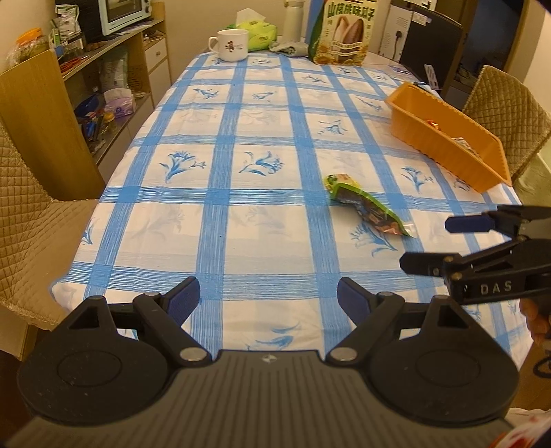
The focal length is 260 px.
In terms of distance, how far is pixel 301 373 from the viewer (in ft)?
0.174

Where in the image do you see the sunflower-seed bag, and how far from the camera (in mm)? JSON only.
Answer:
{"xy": [344, 33], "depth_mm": 558}

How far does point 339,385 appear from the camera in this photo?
0.158 ft

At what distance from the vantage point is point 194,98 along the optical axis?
17.81 inches

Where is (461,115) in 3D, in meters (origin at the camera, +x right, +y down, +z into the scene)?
(0.435, -0.230, 0.423)

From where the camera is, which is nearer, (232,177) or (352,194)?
(352,194)

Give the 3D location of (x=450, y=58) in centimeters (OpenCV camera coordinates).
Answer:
(88.3, -77.3, 83.0)

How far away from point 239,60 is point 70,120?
0.554m

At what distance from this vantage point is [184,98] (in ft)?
1.482

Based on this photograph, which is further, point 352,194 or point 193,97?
point 193,97

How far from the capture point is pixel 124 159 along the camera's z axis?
13.18 inches

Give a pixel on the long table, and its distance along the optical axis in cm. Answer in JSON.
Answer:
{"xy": [220, 179], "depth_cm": 31.8}

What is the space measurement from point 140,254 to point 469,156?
494 millimetres

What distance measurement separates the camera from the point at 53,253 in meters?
0.560

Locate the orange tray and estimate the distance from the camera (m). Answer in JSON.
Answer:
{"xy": [444, 137], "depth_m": 0.331}

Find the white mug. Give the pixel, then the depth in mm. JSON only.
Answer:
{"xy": [231, 44], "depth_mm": 547}

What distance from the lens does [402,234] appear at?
0.271 m

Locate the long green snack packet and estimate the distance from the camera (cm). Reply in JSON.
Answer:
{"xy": [370, 210], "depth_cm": 27.3}

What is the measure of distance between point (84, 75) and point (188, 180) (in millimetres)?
1280

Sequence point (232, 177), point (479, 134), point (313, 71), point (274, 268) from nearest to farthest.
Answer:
point (274, 268)
point (232, 177)
point (479, 134)
point (313, 71)

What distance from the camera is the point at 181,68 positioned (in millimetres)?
1292

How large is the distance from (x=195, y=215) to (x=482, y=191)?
48.0cm
